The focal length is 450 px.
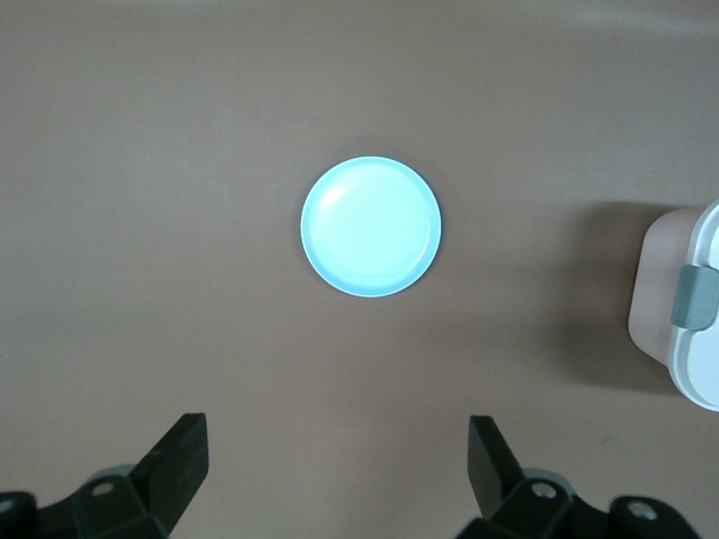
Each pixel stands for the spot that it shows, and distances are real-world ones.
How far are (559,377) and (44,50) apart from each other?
2.739ft

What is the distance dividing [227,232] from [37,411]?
1.316 feet

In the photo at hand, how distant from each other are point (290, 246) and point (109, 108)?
0.309 meters

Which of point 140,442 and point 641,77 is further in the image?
point 140,442

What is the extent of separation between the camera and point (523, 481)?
0.113 m

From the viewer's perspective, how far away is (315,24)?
0.579 meters

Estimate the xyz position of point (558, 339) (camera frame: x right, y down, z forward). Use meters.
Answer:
(0.276, 0.097, 0.611)

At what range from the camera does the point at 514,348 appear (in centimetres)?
61.6

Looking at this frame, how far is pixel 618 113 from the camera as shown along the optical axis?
1.876 ft

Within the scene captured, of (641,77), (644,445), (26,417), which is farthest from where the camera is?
(26,417)

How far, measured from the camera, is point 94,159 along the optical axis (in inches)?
24.19

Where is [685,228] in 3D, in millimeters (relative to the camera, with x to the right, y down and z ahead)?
(364, -46, 486)

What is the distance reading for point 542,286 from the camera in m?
0.604

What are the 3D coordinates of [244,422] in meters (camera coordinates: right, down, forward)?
(-0.169, 0.225, 0.649)

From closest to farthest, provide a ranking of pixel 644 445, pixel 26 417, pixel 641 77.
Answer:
pixel 641 77 < pixel 644 445 < pixel 26 417

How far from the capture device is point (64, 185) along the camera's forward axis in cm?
62.1

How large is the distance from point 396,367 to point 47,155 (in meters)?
0.570

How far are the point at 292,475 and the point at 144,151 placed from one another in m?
0.509

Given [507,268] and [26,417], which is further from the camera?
[26,417]

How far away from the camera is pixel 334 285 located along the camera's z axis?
602mm

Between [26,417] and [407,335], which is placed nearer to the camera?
[407,335]

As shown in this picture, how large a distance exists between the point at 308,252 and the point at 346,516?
1.316ft

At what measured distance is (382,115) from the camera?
0.588m
